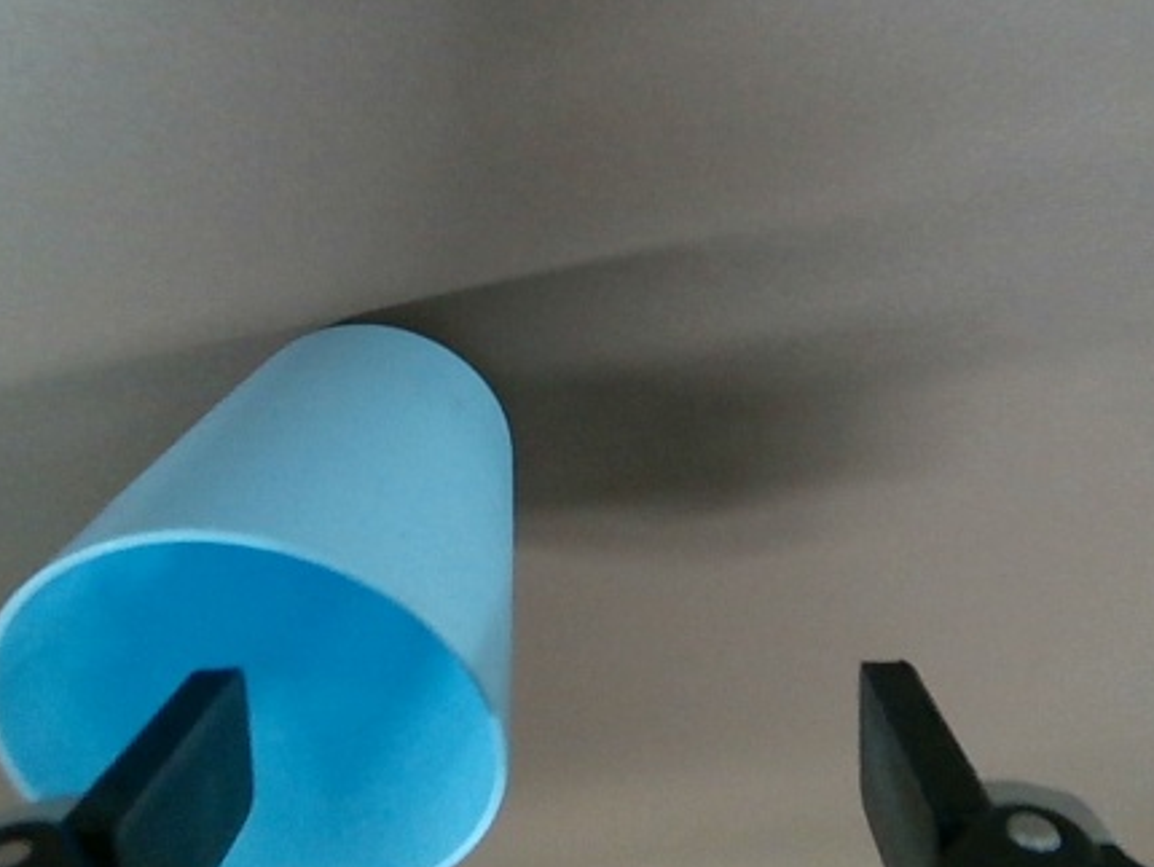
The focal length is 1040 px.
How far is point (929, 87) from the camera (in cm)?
18.7
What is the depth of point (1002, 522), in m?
0.228
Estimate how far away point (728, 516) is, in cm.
23.0
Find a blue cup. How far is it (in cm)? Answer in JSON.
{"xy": [318, 543], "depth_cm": 14.1}
